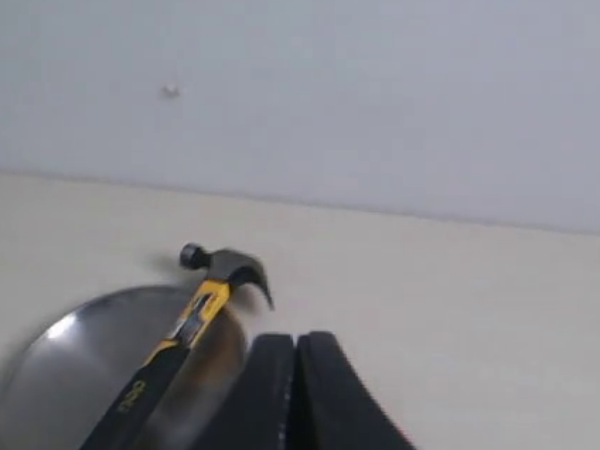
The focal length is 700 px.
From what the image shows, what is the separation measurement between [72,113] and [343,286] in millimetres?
350

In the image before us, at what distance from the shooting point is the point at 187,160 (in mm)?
730

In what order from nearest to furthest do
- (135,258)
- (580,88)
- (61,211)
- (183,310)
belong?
(580,88), (183,310), (135,258), (61,211)

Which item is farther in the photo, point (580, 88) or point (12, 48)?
point (12, 48)

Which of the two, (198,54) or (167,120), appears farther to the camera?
(167,120)

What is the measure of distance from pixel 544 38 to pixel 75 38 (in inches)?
16.82

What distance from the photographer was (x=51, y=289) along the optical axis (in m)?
0.673

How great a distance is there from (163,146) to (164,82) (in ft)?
0.270

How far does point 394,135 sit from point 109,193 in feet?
1.121

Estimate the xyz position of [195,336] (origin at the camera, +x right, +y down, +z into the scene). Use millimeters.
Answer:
(-83, 88, 560)

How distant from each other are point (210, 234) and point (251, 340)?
15.1cm

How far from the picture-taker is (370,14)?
21.66 inches

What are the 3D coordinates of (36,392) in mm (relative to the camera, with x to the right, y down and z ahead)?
(-212, 134, 568)

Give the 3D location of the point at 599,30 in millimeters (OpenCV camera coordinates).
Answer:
(215, -140, 502)

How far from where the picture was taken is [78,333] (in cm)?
60.7

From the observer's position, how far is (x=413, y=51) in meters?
0.560

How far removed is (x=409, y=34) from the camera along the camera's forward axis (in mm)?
550

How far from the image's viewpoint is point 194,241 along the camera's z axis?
698 mm

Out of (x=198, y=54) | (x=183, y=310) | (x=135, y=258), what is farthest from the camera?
(x=135, y=258)

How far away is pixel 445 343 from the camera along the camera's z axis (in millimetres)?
561

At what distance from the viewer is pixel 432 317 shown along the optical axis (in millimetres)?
582

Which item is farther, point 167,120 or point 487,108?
point 167,120

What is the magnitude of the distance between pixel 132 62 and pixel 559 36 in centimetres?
38.4
